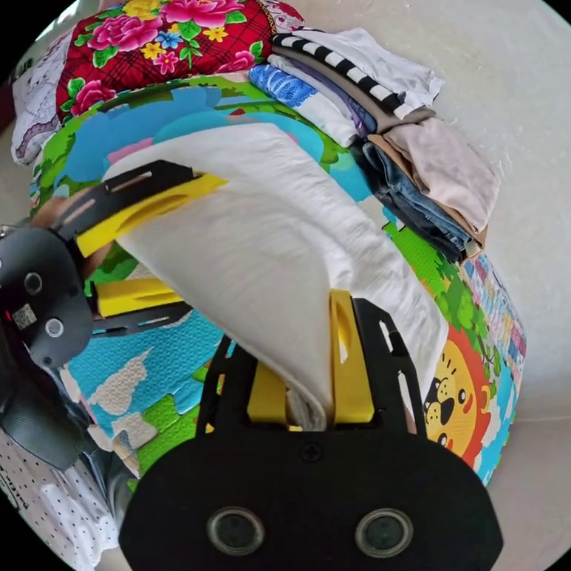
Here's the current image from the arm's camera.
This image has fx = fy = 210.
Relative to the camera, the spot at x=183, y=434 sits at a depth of 8.8 in.
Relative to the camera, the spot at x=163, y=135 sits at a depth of 15.4 in.
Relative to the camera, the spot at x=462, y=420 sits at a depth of 13.3 in.
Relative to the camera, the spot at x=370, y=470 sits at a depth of 1.4 in.
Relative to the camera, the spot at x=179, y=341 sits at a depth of 10.6 in.
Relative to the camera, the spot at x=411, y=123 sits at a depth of 18.1 in.
